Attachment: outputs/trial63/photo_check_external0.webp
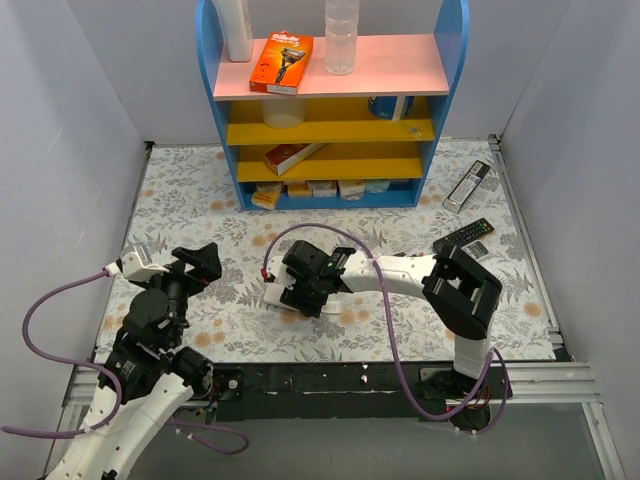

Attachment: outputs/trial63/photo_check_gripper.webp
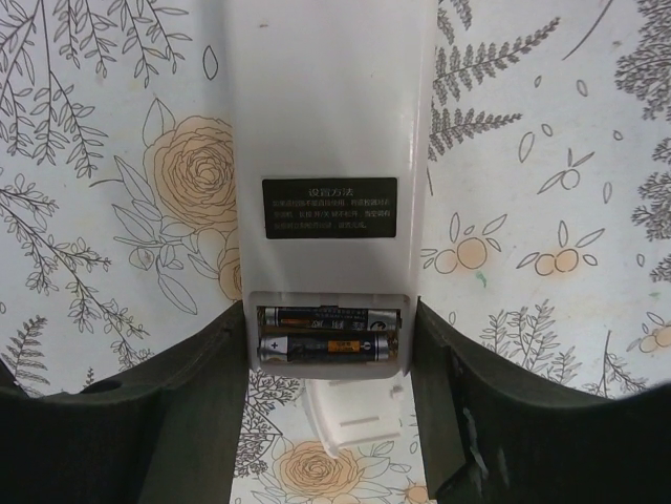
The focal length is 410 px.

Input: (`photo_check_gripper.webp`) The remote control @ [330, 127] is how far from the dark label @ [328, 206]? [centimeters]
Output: 2.1 cm
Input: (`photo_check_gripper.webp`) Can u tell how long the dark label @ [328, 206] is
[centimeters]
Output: 3.6 cm
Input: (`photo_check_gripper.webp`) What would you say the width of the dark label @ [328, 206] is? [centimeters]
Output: 1.7 cm
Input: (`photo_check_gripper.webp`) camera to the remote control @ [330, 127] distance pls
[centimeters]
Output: 10.6 cm
